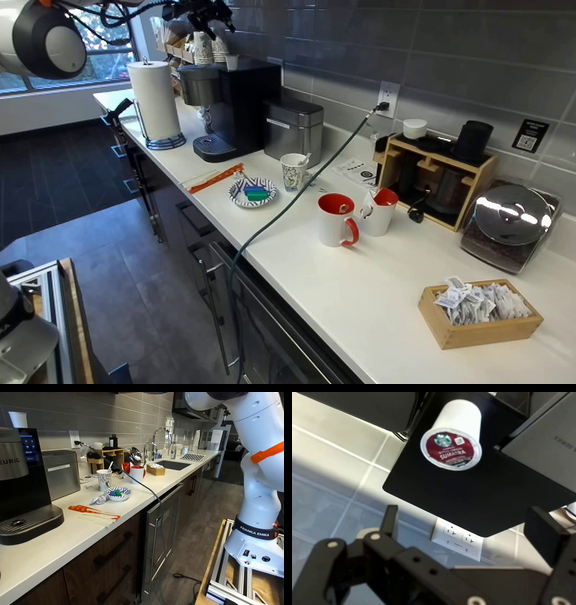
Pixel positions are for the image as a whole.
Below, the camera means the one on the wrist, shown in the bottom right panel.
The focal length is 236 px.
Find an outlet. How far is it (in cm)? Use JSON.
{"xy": [458, 539], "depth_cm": 53.1}
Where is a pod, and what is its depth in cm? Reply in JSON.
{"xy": [454, 434], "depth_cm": 18.3}
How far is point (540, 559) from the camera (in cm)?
59.7
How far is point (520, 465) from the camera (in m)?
0.250
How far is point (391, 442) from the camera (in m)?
0.586
